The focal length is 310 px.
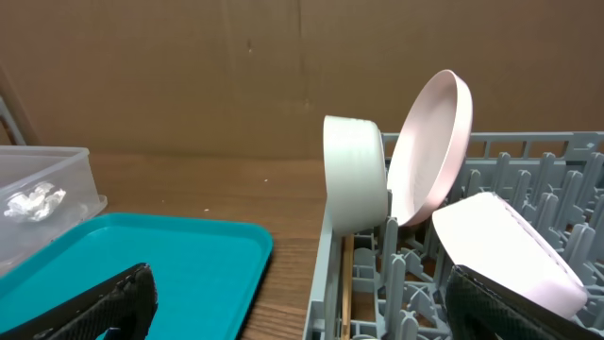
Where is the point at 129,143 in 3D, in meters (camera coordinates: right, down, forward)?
(-0.415, -0.063, 0.747)

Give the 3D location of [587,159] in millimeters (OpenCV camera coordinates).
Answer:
(398, -13, 419)

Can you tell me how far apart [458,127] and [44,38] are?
854mm

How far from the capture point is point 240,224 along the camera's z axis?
414mm

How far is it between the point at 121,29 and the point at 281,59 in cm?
34.5

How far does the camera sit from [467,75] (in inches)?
20.16

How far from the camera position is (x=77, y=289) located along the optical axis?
0.345 meters

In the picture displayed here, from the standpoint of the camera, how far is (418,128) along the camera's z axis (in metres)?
0.407

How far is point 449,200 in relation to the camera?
416mm

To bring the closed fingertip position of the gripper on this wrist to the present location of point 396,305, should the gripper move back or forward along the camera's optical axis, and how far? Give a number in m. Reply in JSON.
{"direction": "forward", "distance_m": 0.149}

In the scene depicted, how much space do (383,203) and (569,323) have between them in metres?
0.202

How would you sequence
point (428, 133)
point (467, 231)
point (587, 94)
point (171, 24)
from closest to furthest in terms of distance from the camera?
point (467, 231), point (428, 133), point (587, 94), point (171, 24)

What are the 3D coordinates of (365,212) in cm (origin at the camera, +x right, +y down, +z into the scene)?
(5.6, 3.6, 25.8)

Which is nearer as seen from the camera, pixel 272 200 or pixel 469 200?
pixel 469 200

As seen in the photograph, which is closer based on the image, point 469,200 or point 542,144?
point 469,200

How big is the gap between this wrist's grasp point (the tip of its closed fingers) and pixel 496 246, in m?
0.182

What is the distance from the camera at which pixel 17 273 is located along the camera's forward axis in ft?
1.187

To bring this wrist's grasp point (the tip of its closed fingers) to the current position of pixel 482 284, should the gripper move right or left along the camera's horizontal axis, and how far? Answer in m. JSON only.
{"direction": "right", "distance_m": 0.047}

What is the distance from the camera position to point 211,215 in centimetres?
47.4

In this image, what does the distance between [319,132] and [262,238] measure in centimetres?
28.9

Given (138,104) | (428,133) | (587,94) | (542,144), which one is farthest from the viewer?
(138,104)

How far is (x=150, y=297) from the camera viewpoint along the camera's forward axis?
0.306ft

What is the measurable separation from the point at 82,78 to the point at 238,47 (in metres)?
0.402

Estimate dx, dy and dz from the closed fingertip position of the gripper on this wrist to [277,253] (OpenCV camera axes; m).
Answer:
(-0.026, 0.071, 0.289)

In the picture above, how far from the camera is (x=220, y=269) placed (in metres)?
0.360

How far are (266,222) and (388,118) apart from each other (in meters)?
0.303
